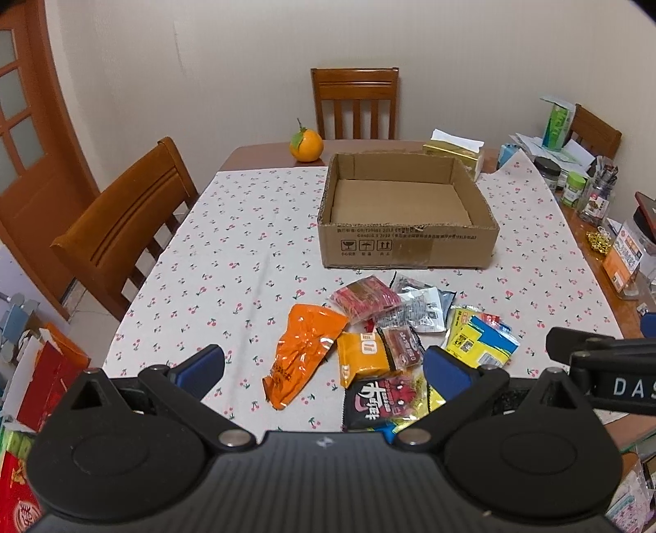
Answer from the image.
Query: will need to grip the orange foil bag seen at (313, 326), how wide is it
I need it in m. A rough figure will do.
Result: roughly 0.05 meters
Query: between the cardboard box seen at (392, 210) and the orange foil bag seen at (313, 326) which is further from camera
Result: Probably the cardboard box.
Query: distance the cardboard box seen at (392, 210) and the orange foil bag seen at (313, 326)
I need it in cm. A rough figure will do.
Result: About 27 centimeters.
